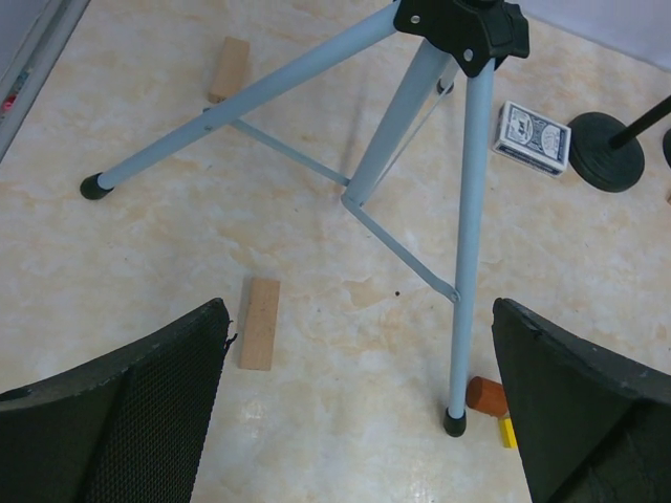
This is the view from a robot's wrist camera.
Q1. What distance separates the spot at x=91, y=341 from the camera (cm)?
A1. Approx. 35.8 centimetres.

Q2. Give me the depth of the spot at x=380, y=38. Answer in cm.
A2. Approx. 22.6 centimetres.

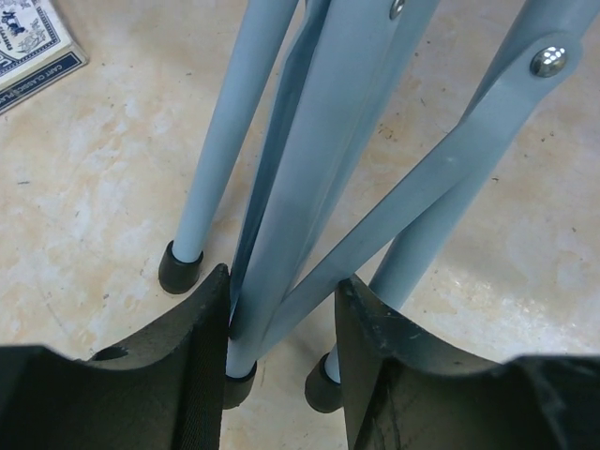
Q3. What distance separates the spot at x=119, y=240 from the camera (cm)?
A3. Approx. 21.3 centimetres.

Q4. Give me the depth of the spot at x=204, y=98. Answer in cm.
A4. Approx. 22.8 centimetres.

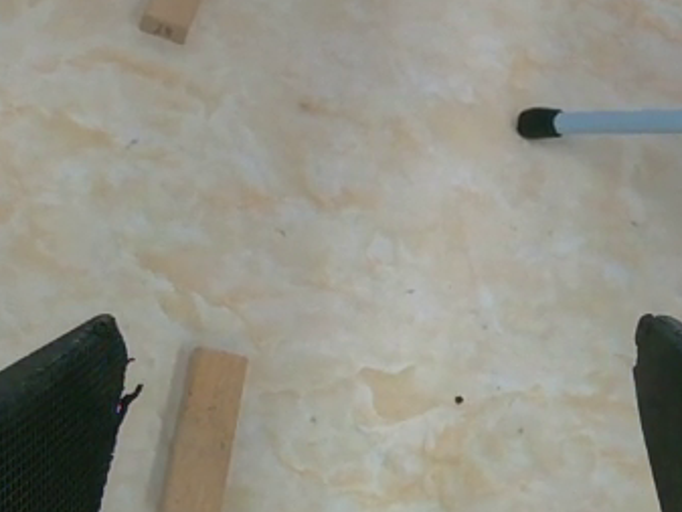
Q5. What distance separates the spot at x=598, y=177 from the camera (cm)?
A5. Approx. 54.1 centimetres.

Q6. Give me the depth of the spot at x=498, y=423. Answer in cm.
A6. Approx. 44.7 centimetres.

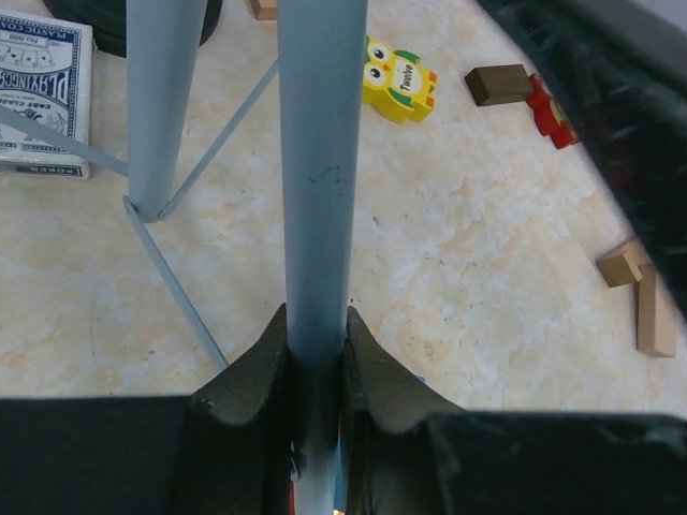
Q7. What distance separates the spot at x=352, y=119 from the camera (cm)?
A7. Approx. 7.0 centimetres.

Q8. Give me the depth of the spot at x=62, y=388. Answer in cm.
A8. Approx. 21.5 centimetres.

